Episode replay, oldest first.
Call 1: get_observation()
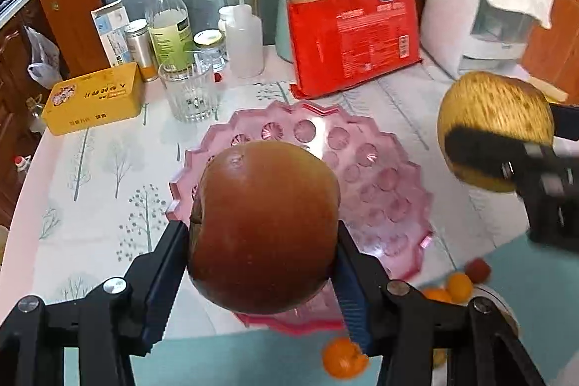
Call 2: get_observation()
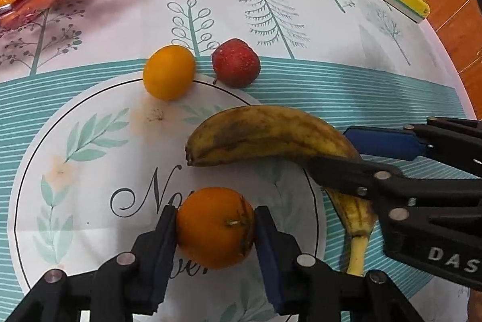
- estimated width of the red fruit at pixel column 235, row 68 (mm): 32
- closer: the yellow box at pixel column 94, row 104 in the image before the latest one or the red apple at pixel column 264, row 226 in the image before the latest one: red apple
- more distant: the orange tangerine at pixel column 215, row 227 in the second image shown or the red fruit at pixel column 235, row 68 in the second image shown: red fruit
